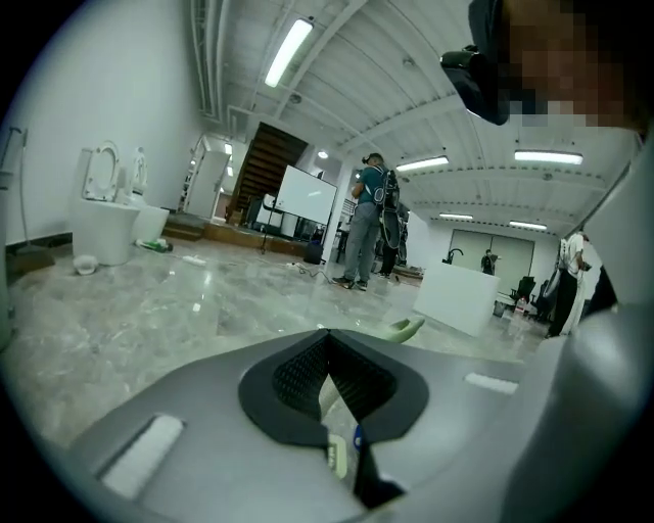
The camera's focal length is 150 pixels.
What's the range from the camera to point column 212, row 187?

Roughly 3326 mm.

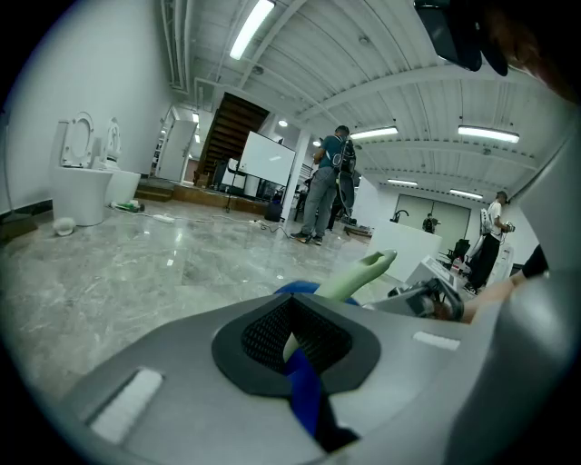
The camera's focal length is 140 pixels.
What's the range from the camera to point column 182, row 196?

Roughly 2176 mm.

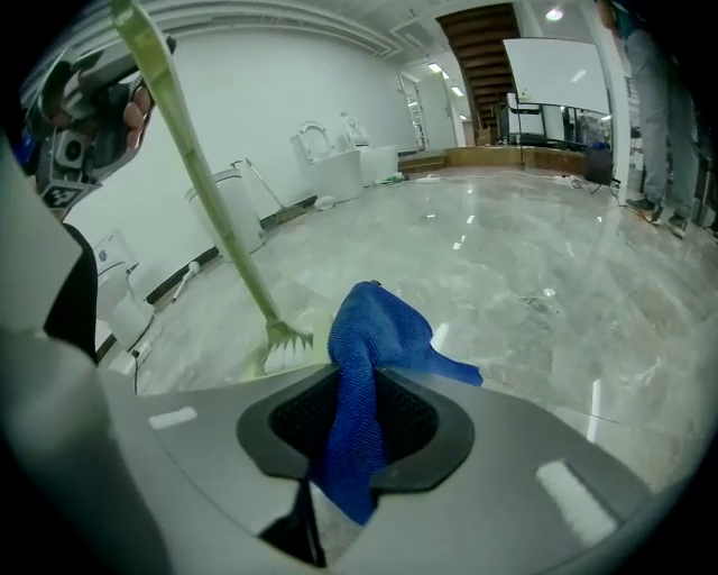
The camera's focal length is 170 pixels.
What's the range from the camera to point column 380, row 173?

Roughly 1686 mm.

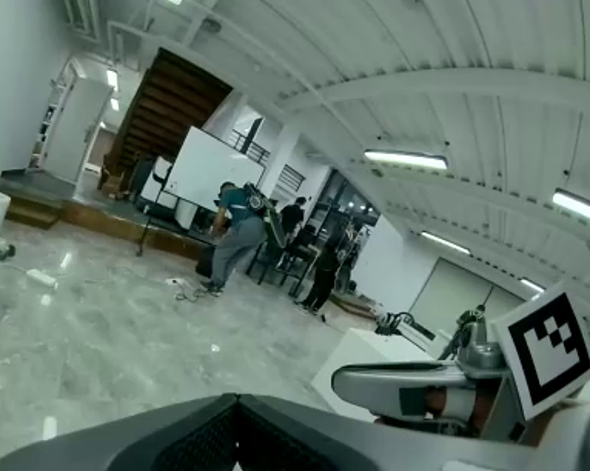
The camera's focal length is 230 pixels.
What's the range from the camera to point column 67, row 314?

Roughly 868 mm.

